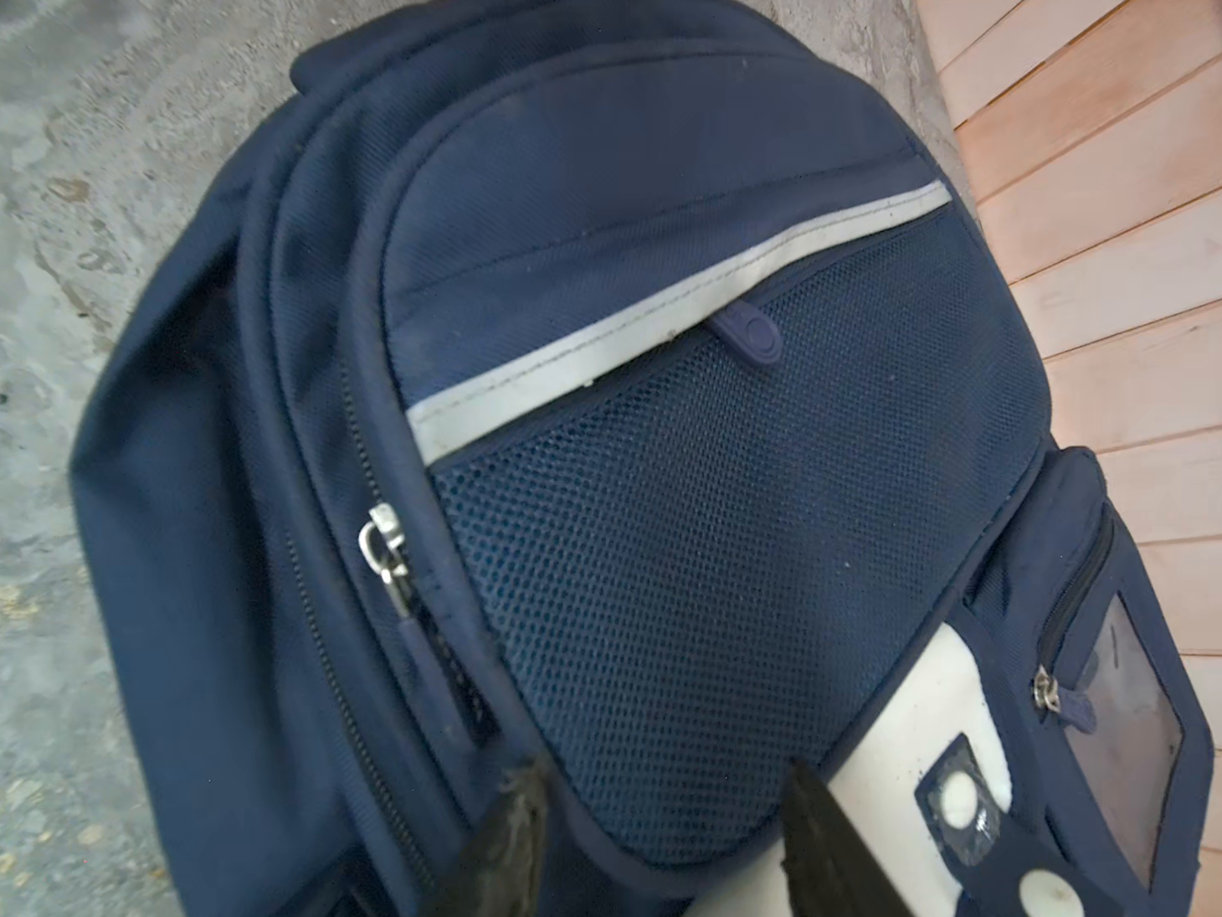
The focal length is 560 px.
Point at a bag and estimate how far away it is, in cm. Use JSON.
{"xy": [479, 518], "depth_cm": 9.7}
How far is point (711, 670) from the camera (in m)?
0.12
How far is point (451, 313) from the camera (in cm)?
10.2
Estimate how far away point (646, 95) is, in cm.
14.0
